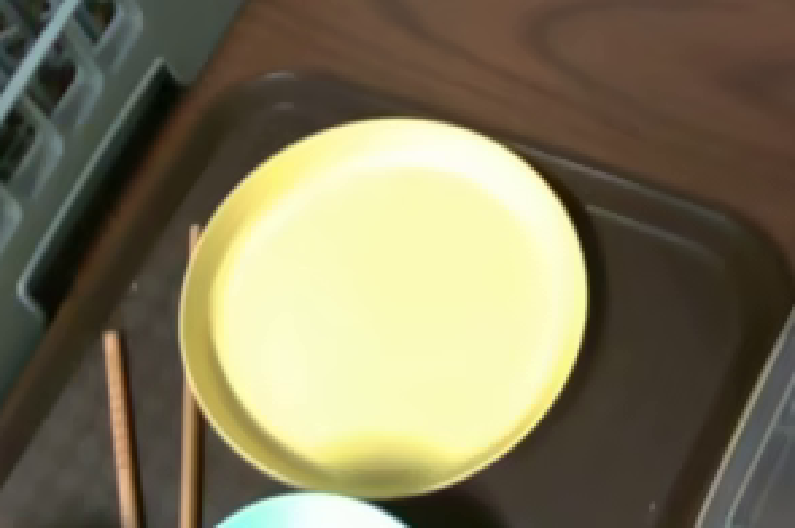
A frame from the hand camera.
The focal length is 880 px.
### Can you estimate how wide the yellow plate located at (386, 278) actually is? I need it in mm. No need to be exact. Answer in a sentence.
To fit around the yellow plate located at (386, 278), the fingers should spread 187 mm.

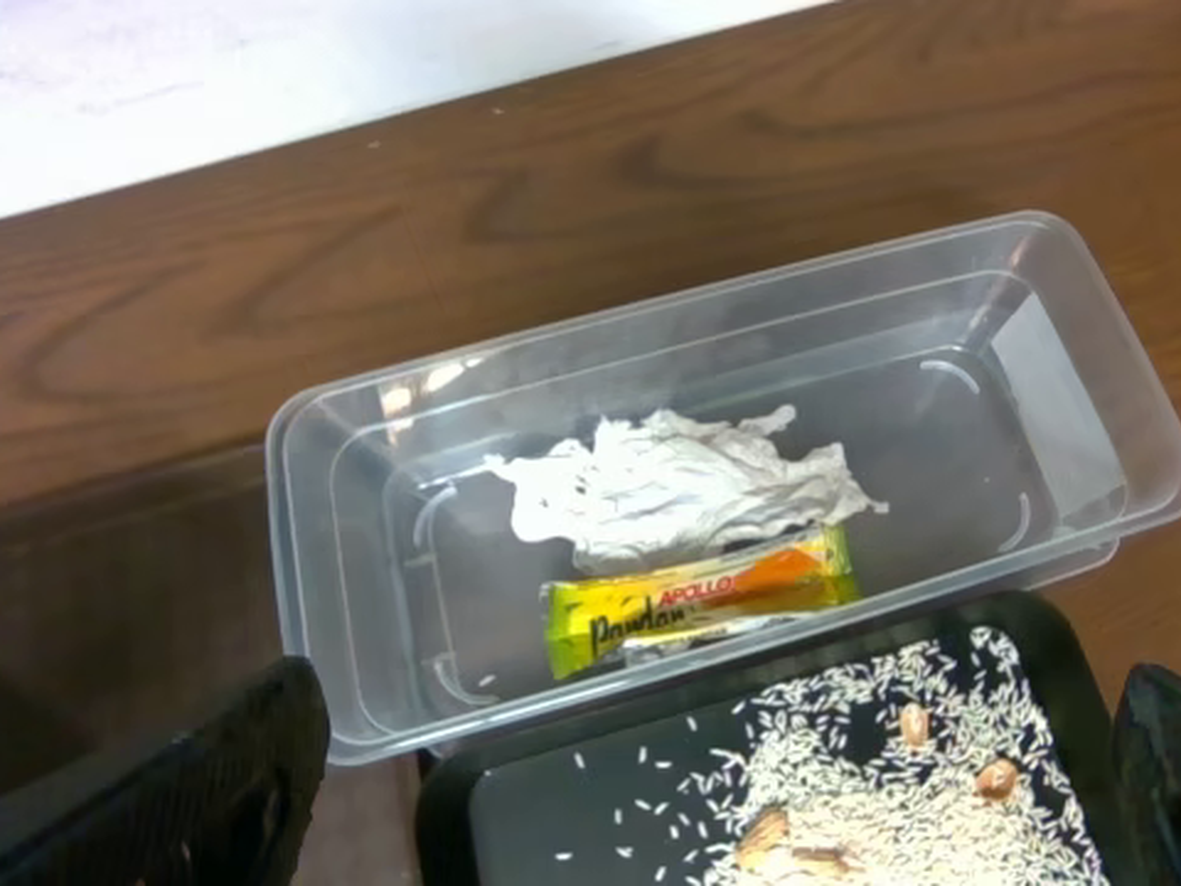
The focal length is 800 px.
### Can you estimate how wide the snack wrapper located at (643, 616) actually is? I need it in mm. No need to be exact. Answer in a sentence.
To fit around the snack wrapper located at (643, 616), the fingers should spread 33 mm.

